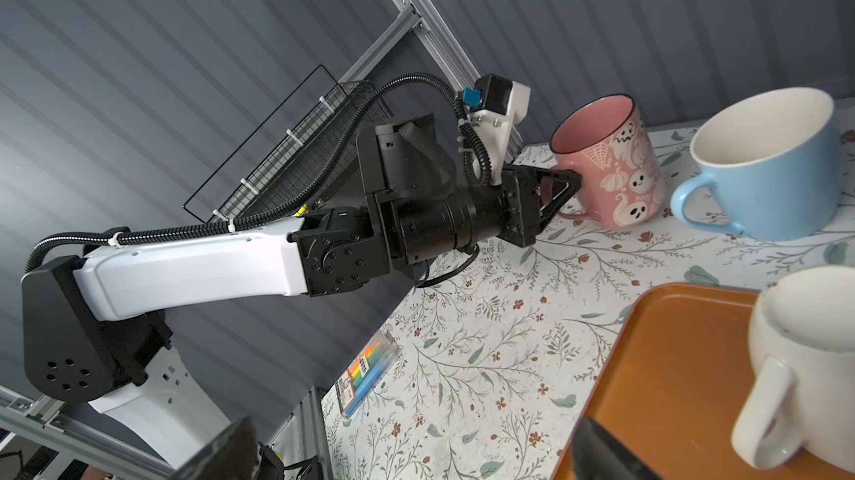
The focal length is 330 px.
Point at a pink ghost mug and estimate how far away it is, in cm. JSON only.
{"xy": [600, 144], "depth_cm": 32.2}
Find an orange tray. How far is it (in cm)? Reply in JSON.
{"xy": [672, 389], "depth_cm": 28.3}
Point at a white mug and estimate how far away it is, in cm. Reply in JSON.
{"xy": [806, 307], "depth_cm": 17.8}
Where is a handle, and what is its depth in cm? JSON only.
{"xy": [763, 450], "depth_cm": 20.4}
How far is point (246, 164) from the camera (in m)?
0.644
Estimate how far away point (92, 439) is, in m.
0.608
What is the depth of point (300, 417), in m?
0.721
